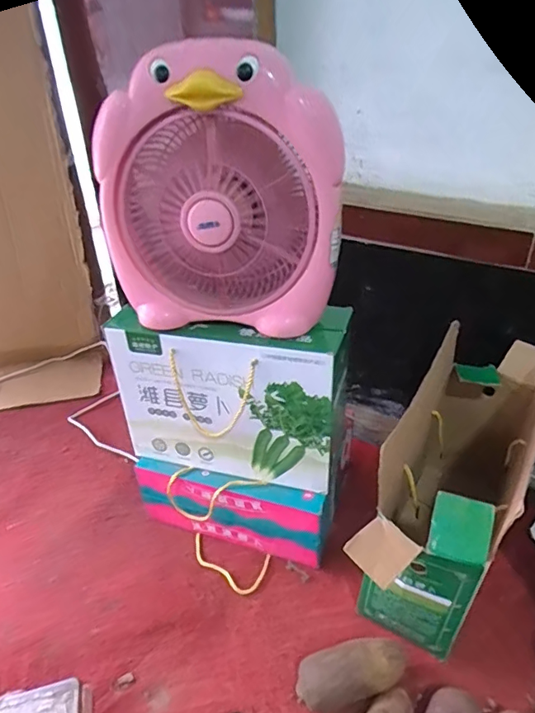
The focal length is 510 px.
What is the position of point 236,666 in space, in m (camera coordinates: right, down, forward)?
(-0.046, 0.460, 0.749)

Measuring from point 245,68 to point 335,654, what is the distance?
0.759 metres

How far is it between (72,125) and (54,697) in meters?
1.163

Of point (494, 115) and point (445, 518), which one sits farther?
point (494, 115)

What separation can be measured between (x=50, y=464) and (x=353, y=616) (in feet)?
2.316

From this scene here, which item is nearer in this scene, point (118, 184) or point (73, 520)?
point (118, 184)

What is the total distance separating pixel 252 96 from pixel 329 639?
0.770 meters

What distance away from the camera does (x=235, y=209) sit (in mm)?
640

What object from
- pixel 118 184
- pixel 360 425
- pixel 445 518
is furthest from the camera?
pixel 360 425

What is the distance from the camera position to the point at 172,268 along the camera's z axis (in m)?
0.731

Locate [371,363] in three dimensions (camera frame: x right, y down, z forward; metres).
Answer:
(0.229, 0.016, 1.118)

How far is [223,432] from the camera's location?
2.677ft

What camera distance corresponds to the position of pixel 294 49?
916 mm

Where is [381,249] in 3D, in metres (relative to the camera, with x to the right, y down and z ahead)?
(0.218, -0.206, 0.973)

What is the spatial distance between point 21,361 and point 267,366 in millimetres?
979

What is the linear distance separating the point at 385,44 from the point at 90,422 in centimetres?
103.2

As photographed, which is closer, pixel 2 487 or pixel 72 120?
pixel 2 487

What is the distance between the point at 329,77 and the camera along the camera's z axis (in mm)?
954

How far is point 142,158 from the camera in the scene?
702 millimetres

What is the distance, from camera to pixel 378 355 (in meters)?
1.114

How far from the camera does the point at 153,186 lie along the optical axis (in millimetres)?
737

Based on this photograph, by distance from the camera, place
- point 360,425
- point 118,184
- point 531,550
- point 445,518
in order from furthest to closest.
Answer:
1. point 360,425
2. point 531,550
3. point 118,184
4. point 445,518

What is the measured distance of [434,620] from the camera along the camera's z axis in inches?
27.33
